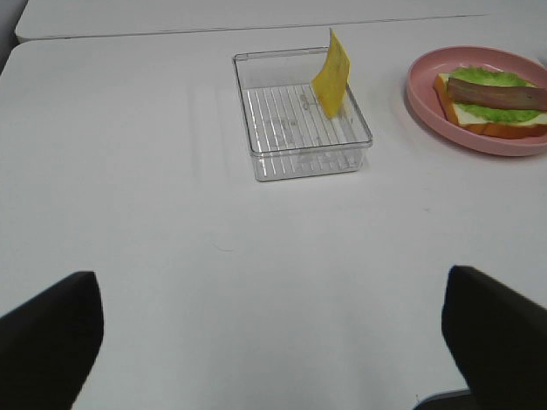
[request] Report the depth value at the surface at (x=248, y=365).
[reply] 35.3 cm.
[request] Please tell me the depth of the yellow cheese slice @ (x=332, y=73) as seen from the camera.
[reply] 54.6 cm.
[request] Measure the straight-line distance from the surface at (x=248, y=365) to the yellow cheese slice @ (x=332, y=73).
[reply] 36.7 cm.
